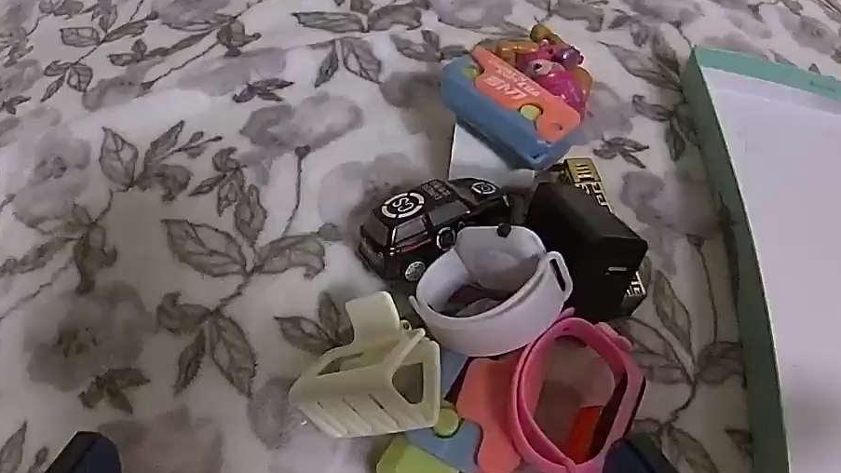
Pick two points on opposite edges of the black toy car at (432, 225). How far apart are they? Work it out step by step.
Real size ≈ 3.1 cm
Opposite edges: (410, 189), (448, 249)
Size in pixels = √((448 - 410)² + (249 - 189)²) = 71 px
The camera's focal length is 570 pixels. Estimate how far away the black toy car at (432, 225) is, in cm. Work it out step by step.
Distance from the camera = focal length · real size / size in pixels = 570 · 3.1 / 71 = 24.9 cm
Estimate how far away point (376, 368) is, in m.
0.198
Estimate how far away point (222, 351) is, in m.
0.252
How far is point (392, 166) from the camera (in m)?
0.296
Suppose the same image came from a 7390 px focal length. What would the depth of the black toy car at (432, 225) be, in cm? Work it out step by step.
Distance from the camera = focal length · real size / size in pixels = 7390 · 3.1 / 71 = 322.7 cm
